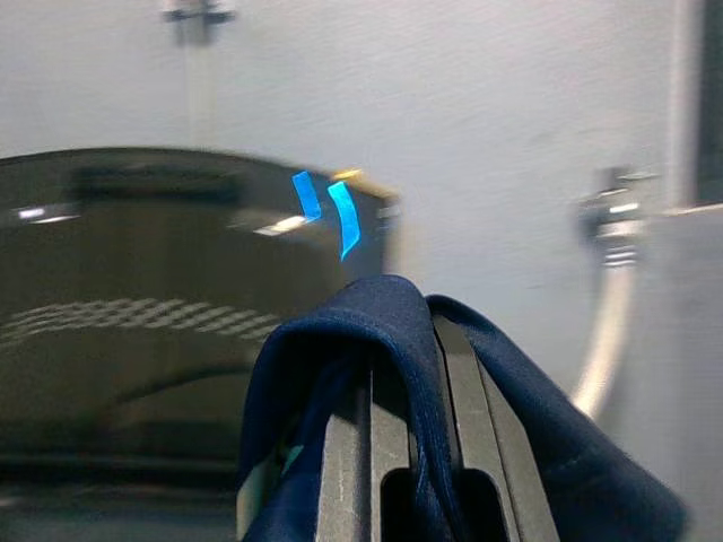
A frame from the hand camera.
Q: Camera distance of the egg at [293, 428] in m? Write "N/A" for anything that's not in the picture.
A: N/A
Q: From where this photo was taken, how far away is the wall tap at [616, 216] in m? Write "N/A" for anything that's not in the picture.
A: approx. 0.523 metres
